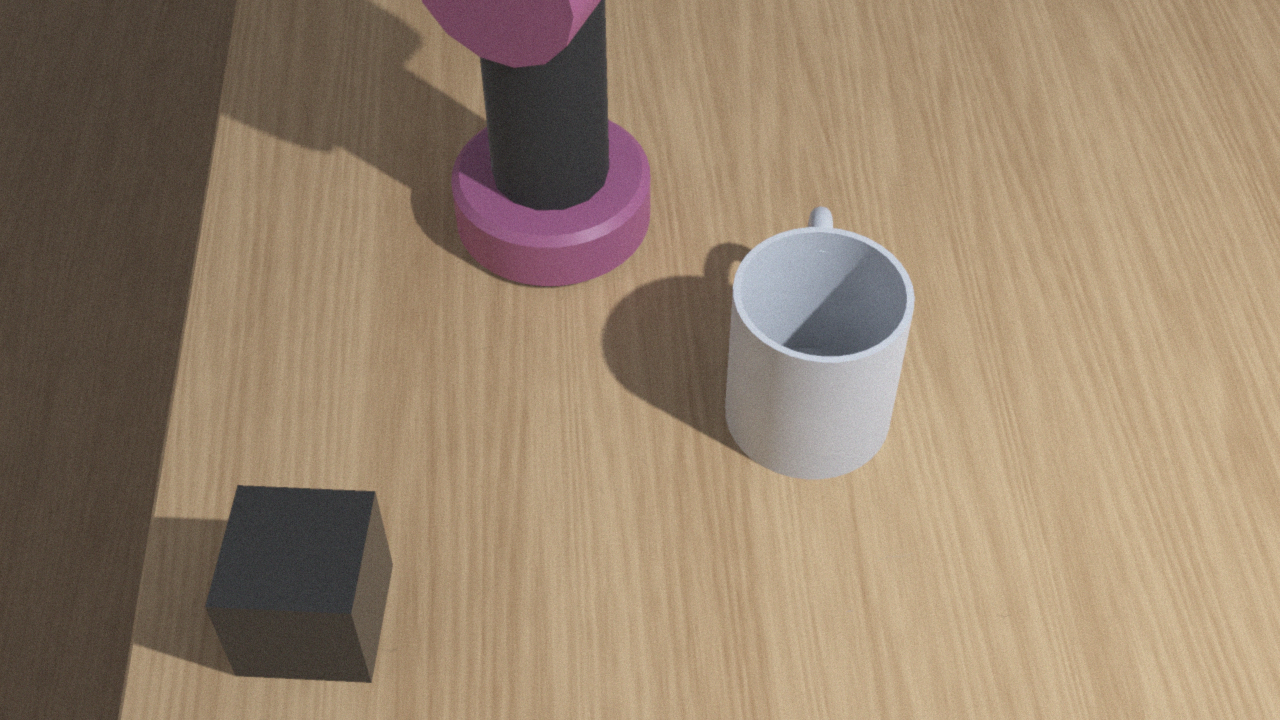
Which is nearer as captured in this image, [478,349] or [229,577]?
[229,577]

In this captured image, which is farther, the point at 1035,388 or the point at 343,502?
the point at 1035,388

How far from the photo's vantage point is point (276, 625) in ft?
1.917

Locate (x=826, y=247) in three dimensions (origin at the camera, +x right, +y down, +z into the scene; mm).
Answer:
(81, -49, 667)

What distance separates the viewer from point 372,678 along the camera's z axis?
61.8 centimetres

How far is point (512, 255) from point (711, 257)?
0.100 metres

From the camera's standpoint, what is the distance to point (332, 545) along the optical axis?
1.946ft

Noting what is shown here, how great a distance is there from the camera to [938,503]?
0.671m

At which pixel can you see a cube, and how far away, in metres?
(301, 583), 0.582 metres

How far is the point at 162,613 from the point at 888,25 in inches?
20.02

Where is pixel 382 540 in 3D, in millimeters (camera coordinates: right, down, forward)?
(-105, 73, 627)

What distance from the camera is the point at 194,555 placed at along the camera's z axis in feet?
2.149

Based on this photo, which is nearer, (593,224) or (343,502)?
(343,502)

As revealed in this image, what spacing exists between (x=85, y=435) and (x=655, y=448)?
3.652ft

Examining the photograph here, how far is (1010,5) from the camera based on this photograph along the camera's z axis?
886mm

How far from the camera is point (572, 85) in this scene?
26.75 inches

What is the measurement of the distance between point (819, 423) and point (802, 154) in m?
0.211

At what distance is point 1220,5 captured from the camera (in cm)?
88.6
